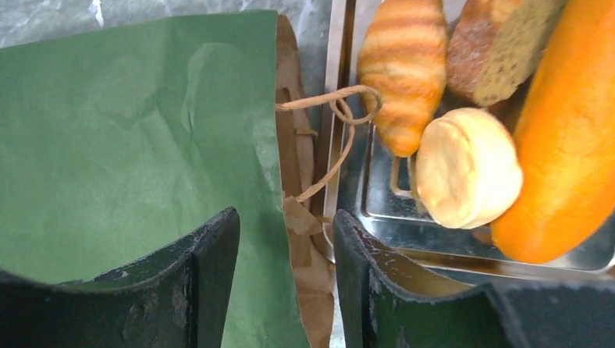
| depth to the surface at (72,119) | 19.0 cm |
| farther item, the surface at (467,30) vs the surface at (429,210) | the surface at (429,210) |
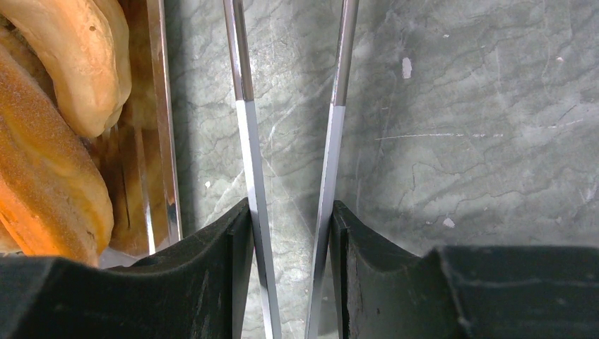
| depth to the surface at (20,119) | 15.4 cm |
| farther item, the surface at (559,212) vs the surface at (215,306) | the surface at (559,212) |
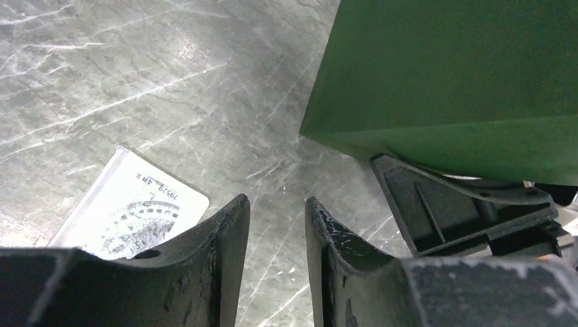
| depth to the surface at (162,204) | 23.6 cm |
